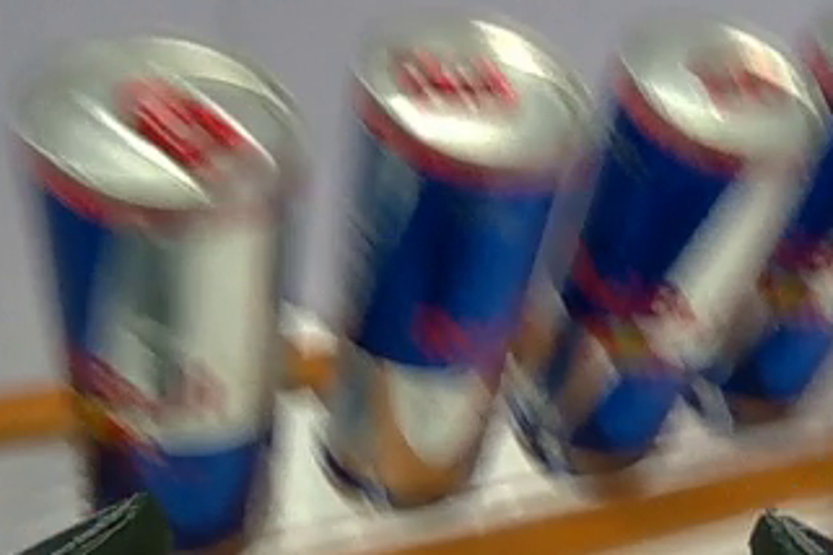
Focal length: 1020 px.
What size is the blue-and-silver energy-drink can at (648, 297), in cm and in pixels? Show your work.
Actual span ≈ 13.4 cm
Endpoints: (584, 472), (747, 29)
Span in pixels = √((747 − 584)² + (472 − 29)²) = 472 px
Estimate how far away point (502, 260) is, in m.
0.232
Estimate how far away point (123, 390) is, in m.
0.216
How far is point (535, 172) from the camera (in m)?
0.217
